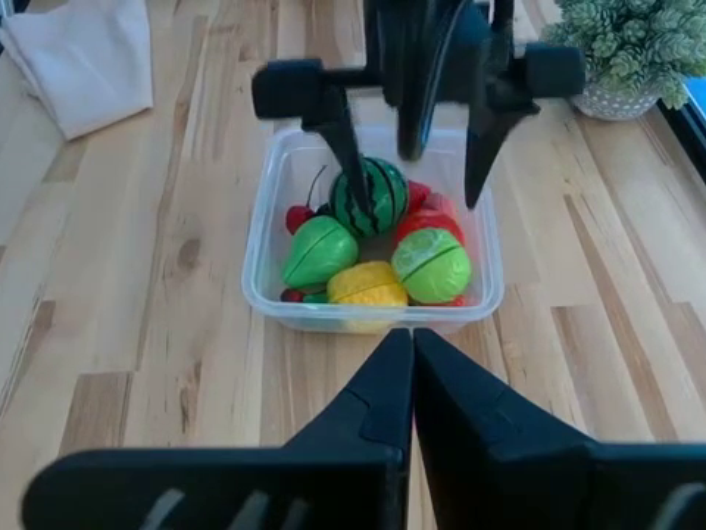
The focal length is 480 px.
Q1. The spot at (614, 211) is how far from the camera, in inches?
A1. 16 inches

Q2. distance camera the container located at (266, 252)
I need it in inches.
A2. 14 inches

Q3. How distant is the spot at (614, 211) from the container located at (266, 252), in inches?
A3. 12 inches

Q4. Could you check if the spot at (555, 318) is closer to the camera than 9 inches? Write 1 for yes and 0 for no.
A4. 0

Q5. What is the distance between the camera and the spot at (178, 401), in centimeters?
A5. 33 centimeters

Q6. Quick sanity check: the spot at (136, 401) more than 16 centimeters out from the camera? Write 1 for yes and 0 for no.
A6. 1

